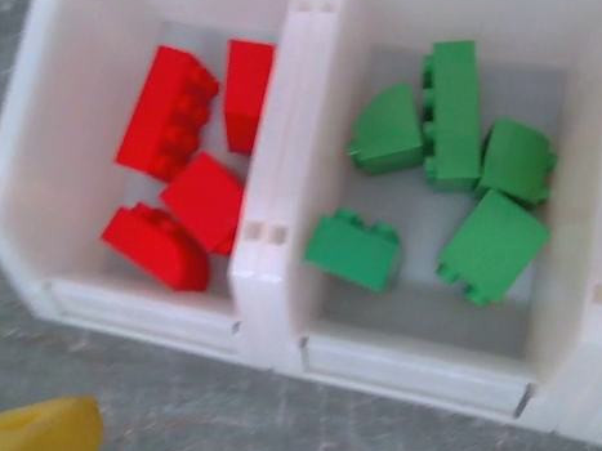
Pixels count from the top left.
### Starting at the green lego at [493, 248] and applying the offset to the red lego at [172, 112] twice, on which side of the red lego at [172, 112] do you land, left or right?
left

### If a level laser beam moves downward across the image from its top, which of the green lego at [493, 248] or the green brick at [386, 144] does it cross first?
the green brick

### If the robot was trying to centre the red lego at [172, 112], did its aim overshoot to the left?
no

### Would pulling the green lego at [493, 248] to the left bring it closer to the centre of the photo?
yes

### If your eyes travel up the frame, which of the green lego at [493, 248] or the red lego at [172, 112] is the final one they meet?
the red lego

